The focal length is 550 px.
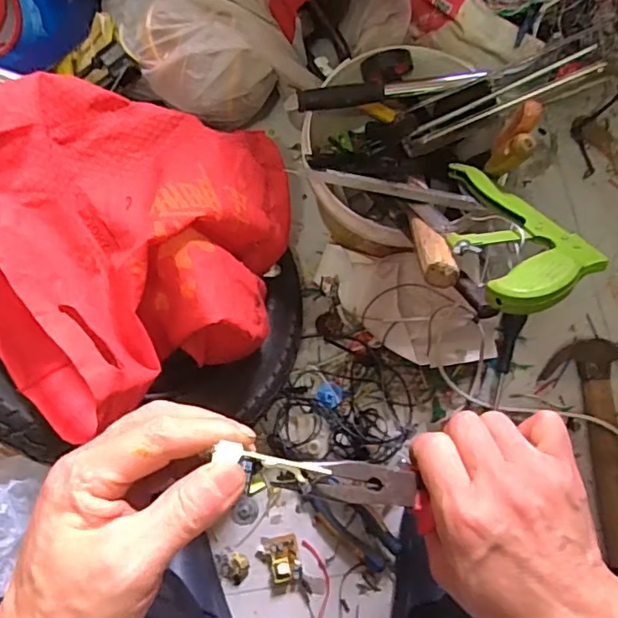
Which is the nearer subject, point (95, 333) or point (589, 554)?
point (589, 554)

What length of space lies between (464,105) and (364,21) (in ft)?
0.596

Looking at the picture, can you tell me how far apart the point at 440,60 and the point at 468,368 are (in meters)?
0.376

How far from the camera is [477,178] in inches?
23.37

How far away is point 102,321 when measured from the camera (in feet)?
1.645

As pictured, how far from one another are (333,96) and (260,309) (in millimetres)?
254

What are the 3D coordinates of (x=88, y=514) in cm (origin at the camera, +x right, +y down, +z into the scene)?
(-9.6, 8.9, 23.9)

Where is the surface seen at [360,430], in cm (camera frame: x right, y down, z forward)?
(6.4, 15.1, 68.8)

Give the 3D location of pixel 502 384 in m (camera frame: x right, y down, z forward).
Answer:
(0.251, 0.098, 0.713)

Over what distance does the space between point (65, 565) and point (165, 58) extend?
1.909ft

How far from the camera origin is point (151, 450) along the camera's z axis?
25.0 centimetres

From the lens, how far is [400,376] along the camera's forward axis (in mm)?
699

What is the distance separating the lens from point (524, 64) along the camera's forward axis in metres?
0.604

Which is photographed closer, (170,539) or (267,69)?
(170,539)

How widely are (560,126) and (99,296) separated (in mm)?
658

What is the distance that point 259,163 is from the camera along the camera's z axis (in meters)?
0.588

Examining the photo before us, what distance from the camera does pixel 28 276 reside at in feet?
1.505

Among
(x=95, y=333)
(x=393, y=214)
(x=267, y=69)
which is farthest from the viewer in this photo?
(x=267, y=69)

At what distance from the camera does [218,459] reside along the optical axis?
26.0 cm

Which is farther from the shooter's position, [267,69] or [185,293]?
[267,69]

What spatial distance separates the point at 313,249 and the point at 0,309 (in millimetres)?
392

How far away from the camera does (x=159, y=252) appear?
50.7cm

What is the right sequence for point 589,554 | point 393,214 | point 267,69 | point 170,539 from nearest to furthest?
1. point 170,539
2. point 589,554
3. point 393,214
4. point 267,69
